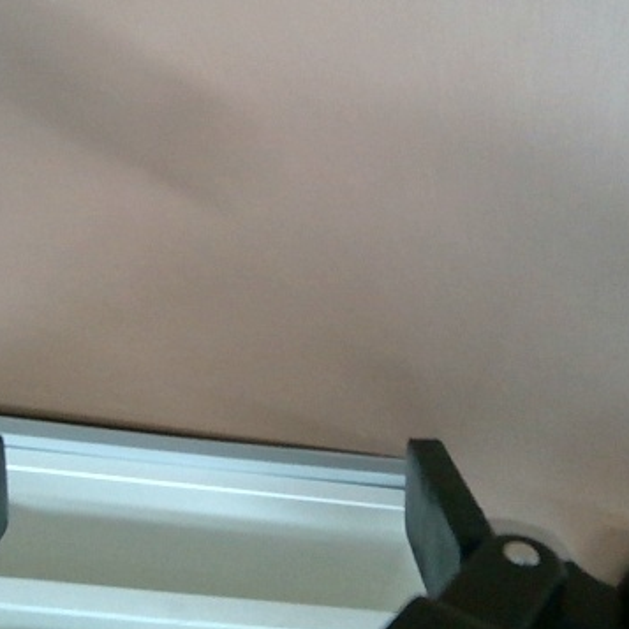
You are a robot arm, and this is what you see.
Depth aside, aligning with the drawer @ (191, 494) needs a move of 0.7 inches left and 3.4 inches down.
